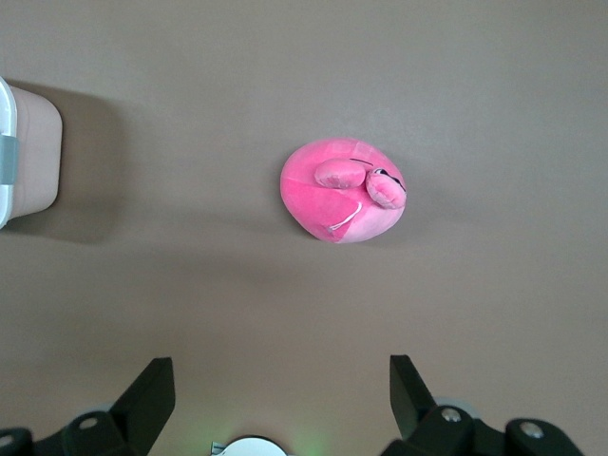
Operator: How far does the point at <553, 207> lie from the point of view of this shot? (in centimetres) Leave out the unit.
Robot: 61.0
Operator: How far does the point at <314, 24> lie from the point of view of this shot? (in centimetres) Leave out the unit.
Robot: 57.8
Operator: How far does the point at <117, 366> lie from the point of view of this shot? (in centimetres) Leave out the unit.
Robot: 69.7
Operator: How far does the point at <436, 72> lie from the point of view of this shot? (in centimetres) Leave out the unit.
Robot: 58.2
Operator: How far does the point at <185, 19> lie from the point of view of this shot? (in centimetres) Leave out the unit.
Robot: 58.5
